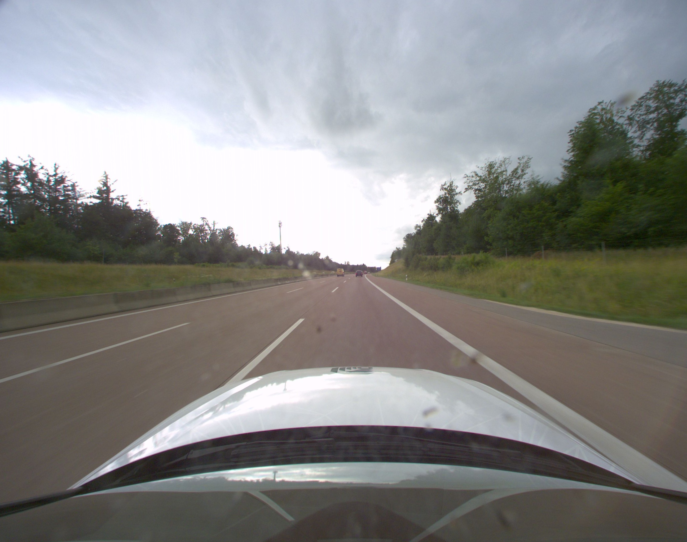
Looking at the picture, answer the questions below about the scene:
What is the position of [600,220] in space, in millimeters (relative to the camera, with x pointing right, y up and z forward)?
(20497, 3967, 20879)

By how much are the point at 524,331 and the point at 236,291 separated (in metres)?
20.3

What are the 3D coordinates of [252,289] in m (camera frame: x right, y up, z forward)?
(-8.79, -1.84, 23.71)

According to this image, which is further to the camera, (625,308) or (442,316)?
(625,308)

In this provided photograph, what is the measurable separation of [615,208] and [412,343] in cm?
2409

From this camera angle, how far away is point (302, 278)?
4768 centimetres

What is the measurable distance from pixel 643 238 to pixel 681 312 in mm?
16293

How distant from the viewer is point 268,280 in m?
29.7

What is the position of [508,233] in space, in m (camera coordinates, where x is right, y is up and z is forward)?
(18.14, 4.07, 29.19)

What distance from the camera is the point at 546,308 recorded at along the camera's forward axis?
32.8ft

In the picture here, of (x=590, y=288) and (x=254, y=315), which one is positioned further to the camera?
(x=590, y=288)

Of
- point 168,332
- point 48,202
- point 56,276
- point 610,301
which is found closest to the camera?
point 168,332

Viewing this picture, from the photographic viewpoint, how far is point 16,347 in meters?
5.55

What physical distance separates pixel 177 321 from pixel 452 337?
8184 mm

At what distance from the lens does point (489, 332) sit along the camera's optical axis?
20.1ft

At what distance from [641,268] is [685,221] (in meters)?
11.0

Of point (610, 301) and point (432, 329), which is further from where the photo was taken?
point (610, 301)

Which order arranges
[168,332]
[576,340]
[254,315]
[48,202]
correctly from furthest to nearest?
[48,202] → [254,315] → [168,332] → [576,340]

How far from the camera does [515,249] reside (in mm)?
28541

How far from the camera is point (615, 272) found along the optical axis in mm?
12513

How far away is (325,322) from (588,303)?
10859mm

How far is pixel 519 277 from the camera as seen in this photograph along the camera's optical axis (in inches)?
682

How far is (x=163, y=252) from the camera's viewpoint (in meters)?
78.6
